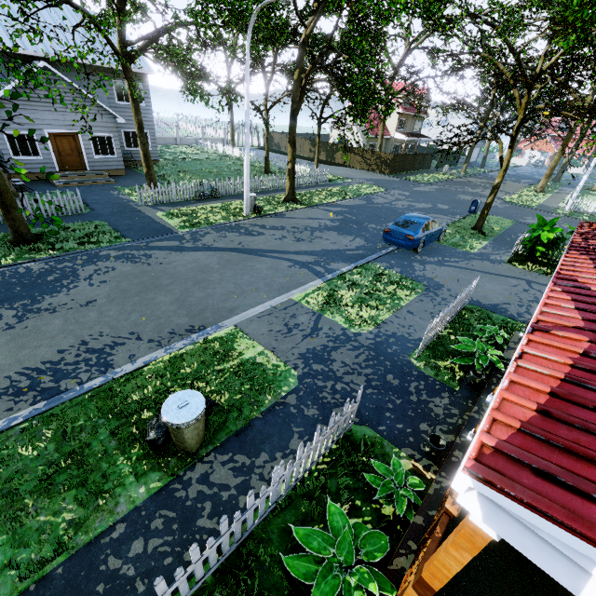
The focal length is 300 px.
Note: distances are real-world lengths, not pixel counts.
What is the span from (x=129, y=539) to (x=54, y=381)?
3.85 meters

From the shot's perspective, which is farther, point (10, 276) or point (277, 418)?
point (10, 276)

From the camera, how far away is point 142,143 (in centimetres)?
1641

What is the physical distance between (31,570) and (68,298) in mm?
6860

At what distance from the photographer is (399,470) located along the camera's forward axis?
4.59 m

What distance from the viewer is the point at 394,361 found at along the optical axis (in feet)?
24.5

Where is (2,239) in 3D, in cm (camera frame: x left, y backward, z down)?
(1101, -1110, -217)

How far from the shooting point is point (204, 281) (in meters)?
10.1

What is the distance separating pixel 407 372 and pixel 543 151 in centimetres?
8637

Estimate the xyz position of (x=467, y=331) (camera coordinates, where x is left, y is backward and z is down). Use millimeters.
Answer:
(-5029, -8867, 984)

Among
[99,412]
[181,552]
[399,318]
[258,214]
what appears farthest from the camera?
[258,214]

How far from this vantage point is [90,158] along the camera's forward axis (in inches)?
747

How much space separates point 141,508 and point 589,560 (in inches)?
198

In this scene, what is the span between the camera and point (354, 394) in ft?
21.2

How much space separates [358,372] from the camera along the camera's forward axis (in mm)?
7062

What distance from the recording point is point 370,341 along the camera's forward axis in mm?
8078

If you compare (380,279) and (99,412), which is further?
(380,279)

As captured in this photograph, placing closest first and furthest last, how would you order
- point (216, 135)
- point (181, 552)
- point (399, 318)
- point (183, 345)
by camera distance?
point (181, 552) → point (183, 345) → point (399, 318) → point (216, 135)

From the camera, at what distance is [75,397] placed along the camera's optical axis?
589 centimetres

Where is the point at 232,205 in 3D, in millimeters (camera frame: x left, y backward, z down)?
(3904, -17719, -5509)

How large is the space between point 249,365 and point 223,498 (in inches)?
112

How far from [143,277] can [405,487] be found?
9.38 metres

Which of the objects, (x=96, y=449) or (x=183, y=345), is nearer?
(x=96, y=449)
